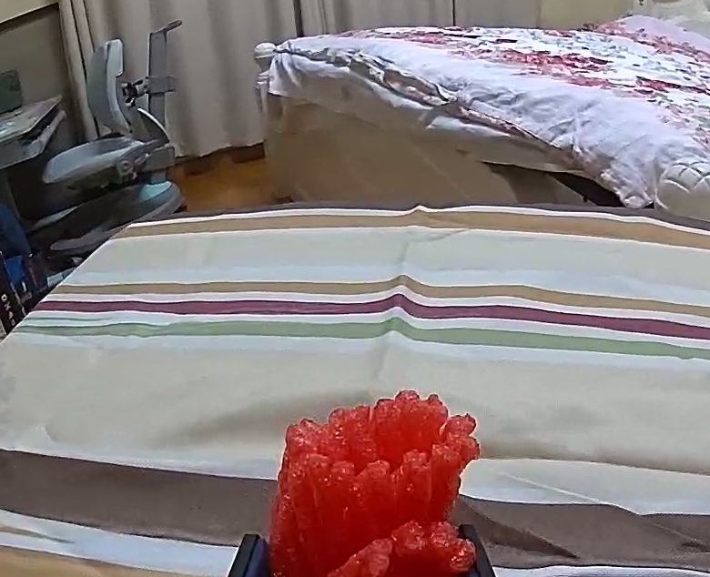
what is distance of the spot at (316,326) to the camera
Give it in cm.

Approximately 27.0 cm.

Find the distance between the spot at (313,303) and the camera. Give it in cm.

Approximately 28.9 cm.

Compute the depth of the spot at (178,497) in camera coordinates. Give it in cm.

Approximately 18.4 cm.

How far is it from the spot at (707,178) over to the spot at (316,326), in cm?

Approximately 40.8 cm.

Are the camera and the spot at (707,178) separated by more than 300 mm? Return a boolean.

True

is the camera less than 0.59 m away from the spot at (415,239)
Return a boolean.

True

